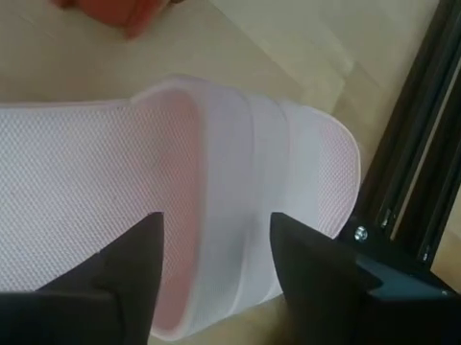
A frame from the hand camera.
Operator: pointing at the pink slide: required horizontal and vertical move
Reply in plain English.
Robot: You point straight at the pink slide after moving 82 mm left and 6 mm up.
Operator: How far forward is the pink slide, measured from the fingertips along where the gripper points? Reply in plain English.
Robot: The fingertips would come level with the pink slide after a forward move of 24 mm.
